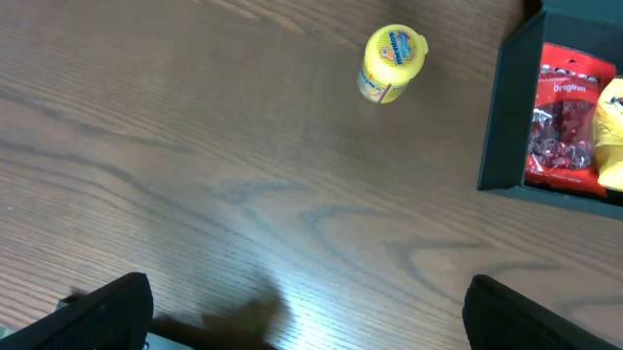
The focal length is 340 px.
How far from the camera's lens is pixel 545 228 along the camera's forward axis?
0.395 m

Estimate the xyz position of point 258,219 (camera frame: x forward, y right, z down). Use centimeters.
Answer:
(39.8, -6.2, 5.2)

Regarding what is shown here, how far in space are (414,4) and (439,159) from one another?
19.5cm

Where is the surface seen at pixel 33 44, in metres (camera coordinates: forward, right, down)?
(0.419, -0.353, -0.166)

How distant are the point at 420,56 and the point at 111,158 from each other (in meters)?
0.366

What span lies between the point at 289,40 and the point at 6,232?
413mm

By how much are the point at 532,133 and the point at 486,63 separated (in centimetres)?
10.4

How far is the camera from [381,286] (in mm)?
390

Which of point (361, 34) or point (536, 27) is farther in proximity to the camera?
point (361, 34)

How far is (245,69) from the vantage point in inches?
16.30

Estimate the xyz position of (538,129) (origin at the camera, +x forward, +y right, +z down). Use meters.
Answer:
(0.369, 0.245, -0.049)

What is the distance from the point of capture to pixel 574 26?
34.1 centimetres

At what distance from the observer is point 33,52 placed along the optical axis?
0.418 m

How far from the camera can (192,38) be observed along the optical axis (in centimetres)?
41.8

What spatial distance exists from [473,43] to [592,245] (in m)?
0.272

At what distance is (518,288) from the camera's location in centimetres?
38.9

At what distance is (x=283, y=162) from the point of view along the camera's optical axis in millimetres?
403

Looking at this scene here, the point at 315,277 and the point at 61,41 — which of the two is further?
the point at 61,41

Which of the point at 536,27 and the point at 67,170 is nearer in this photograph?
the point at 536,27

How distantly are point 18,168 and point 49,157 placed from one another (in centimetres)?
4.1

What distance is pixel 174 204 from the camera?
400 mm
